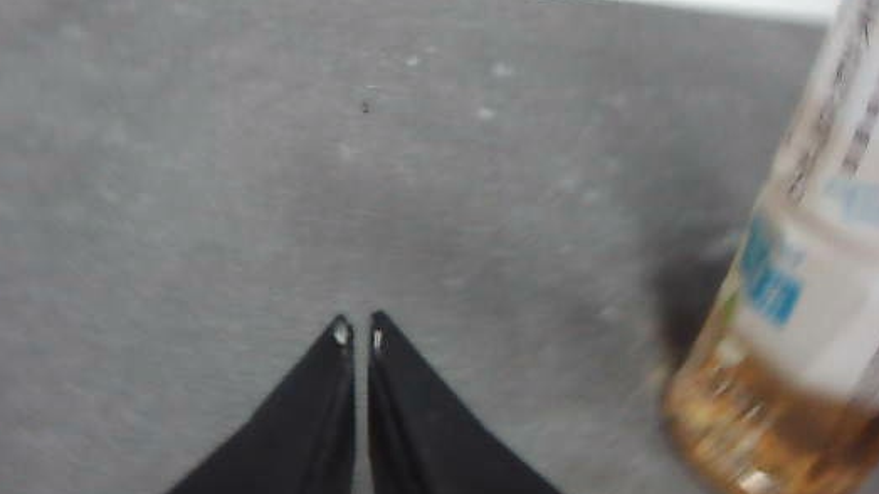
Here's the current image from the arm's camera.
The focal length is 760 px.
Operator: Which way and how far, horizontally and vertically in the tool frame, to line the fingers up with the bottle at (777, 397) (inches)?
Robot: 5.0 to the right / 3.3 down
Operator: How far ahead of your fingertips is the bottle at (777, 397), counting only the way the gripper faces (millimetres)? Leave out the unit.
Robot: 91
